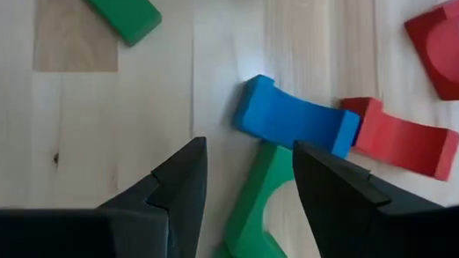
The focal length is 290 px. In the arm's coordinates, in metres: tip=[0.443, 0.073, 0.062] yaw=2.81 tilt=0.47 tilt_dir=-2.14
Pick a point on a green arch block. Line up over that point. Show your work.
Green arch block: at (258, 204)
Where the gripper would land: (233, 141)
Error right in the image ≈ 0.009 m
Error up in the image ≈ -0.031 m
Image right, in the arm's axes = (cos(yaw), sin(yaw)) = (cos(2.81), sin(2.81)) = (-0.946, 0.326)
Image up, in the arm's axes = (-sin(yaw), cos(yaw)) = (-0.326, -0.946)
Move = error right × image right + error up × image up = 0.009 × (-0.946, 0.326) + (-0.031) × (-0.326, -0.946) = (0.002, 0.032) m
Target = tip + move = (0.443, 0.073) + (0.002, 0.032) = (0.445, 0.105) m
Length of the move = √(0.002² + 0.032²) = 0.032 m
Lined up before the move (within 0.02 m)? 0.032 ≥ 0.02, so no
